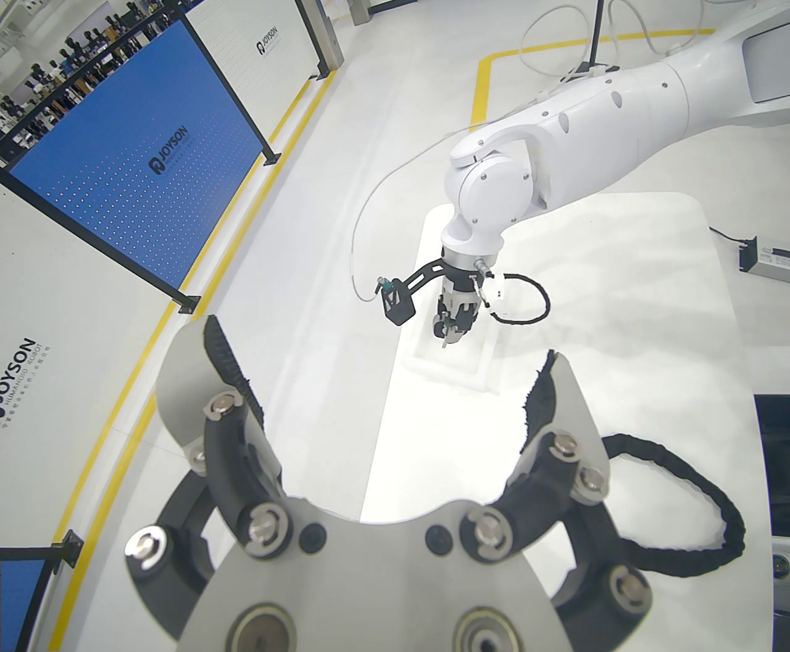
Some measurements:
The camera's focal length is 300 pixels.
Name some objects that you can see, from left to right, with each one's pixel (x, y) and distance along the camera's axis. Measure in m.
1. blue partition panel: [150, 162], 1.654 m
2. white partition panel: [265, 51], 2.364 m

